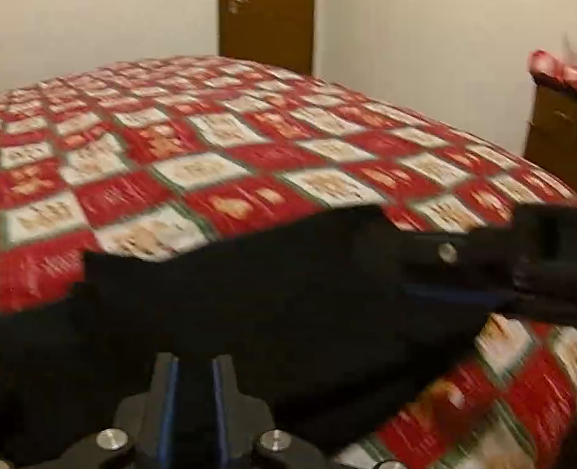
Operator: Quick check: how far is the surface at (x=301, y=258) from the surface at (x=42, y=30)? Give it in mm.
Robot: About 2260 millimetres
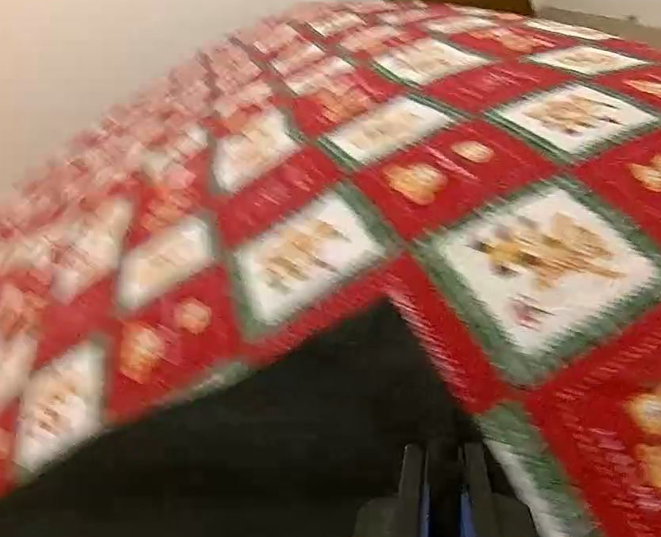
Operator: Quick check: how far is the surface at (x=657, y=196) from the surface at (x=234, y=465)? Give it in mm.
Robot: About 235 millimetres
